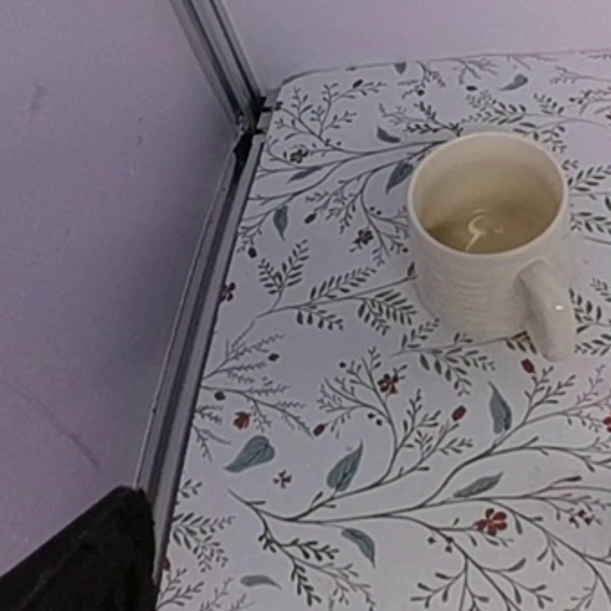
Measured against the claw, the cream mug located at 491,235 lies right.
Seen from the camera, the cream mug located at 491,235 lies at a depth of 16 inches.
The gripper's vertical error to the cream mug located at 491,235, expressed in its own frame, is 4 inches down.
